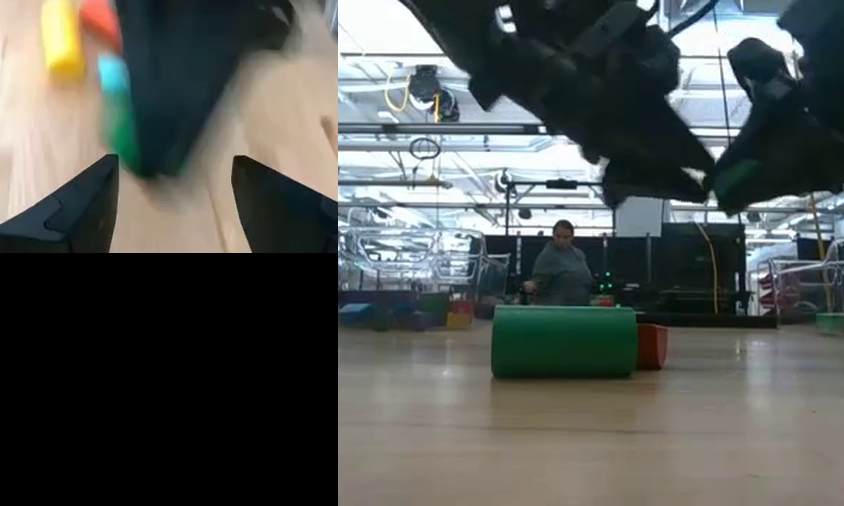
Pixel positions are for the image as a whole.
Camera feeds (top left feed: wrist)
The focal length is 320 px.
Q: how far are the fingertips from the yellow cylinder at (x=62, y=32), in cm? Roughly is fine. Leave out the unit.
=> 18
